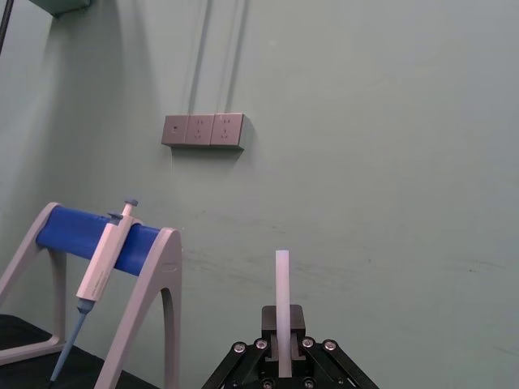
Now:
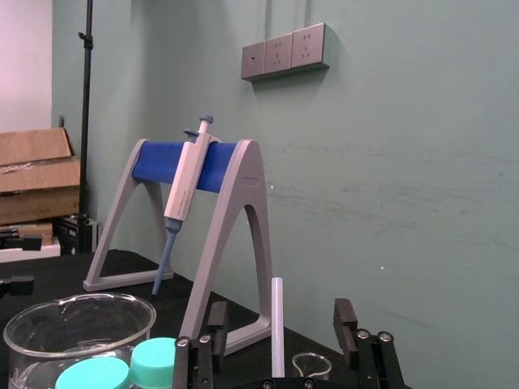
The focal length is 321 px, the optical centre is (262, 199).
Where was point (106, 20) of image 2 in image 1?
[12, 46]
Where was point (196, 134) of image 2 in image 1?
[120, 217]
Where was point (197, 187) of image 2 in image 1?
[114, 267]
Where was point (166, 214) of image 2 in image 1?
[79, 294]
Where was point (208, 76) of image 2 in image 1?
[127, 132]
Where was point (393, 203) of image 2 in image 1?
[290, 276]
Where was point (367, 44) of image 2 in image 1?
[276, 138]
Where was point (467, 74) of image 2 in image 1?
[349, 178]
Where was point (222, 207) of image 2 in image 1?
[140, 291]
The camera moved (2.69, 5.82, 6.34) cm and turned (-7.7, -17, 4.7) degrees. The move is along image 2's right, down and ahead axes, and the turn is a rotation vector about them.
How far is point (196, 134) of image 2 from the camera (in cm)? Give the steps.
Same point in image 1: (120, 217)
Lens distortion: small
Without the rotation = (120, 217) rotated by (7.7, 17, -4.7) degrees = (223, 181)
Disparity in y = 181 − 134 = 47 px
Pixels from centre = 181 − 199 = -18 px
Depth = (focal length × move down − pixels from centre × move ahead) / disparity = (321 × 5.82 − (-18) × 6.34) / 47 = (1868.22 − (-114.12)) / 47 = 1982.34 / 47 = 42.2 cm
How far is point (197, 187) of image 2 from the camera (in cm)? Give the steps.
Same point in image 1: (114, 267)
Lens distortion: small
Without the rotation = (114, 267) rotated by (7.7, 17, -4.7) degrees = (224, 226)
Disparity in y = 226 − 187 = 39 px
Pixels from centre = 226 − 199 = 27 px
Depth = (focal length × move down − pixels from centre × move ahead) / disparity = (321 × 5.82 − 27 × 6.34) / 39 = (1868.22 − 171.18) / 39 = 1697.04 / 39 = 43.5 cm
